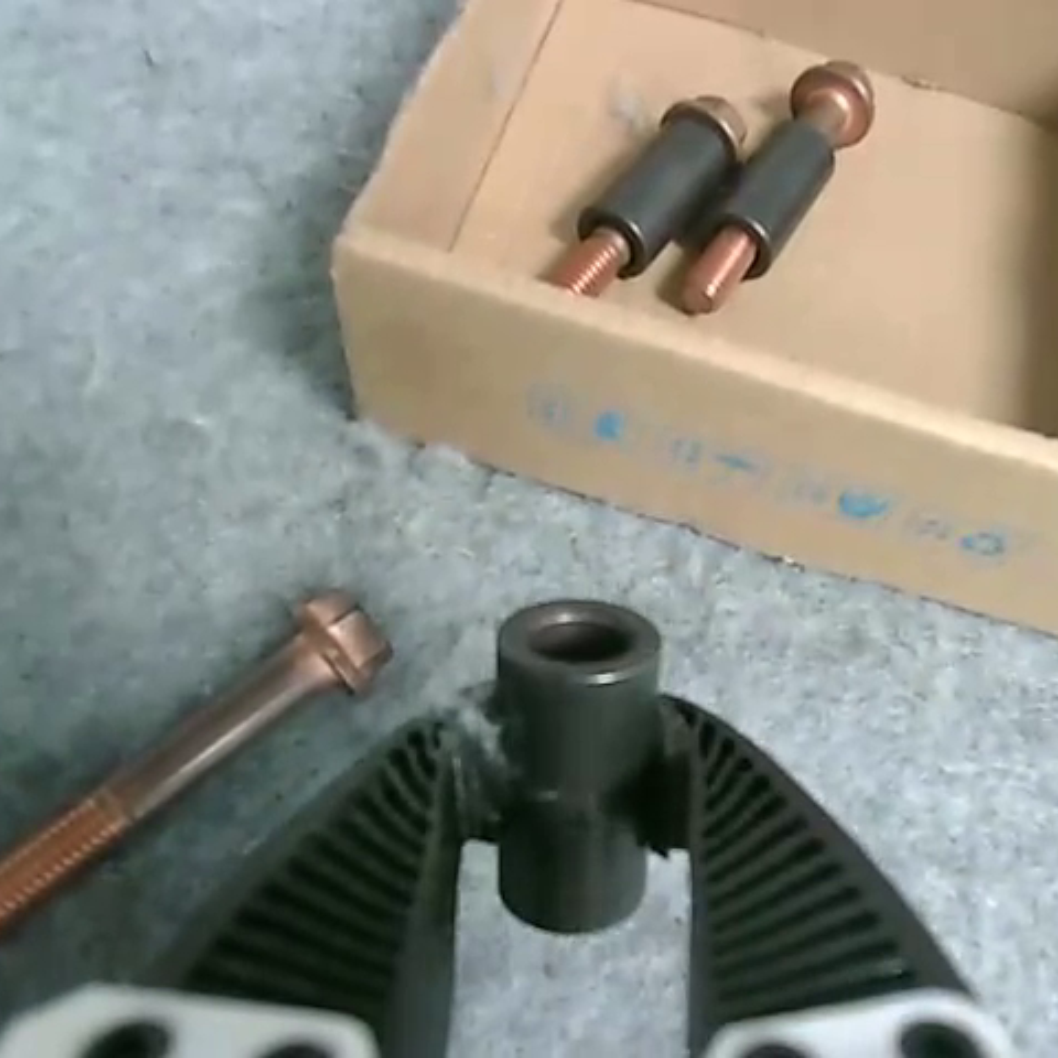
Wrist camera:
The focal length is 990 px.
The width of the upright black sleeve near (574, 774) is 1.8 centimetres.
Measured along its longest side, the upright black sleeve near (574, 774) is about 3.9 centimetres.
The loose bolt near (162, 774) sits 15.1 centimetres from the camera.
